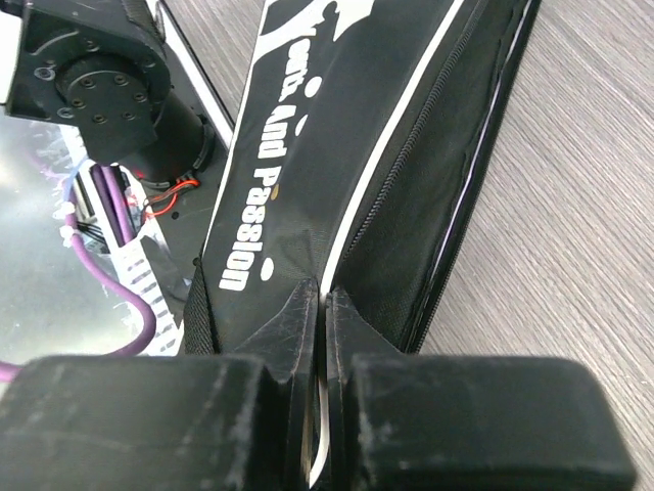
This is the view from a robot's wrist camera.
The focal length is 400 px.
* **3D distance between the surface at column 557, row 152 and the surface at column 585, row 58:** 0.07 metres
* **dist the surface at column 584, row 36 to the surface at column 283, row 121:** 0.22 metres
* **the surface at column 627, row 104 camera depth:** 0.25 metres
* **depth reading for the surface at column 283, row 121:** 0.20 metres
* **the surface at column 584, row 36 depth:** 0.26 metres
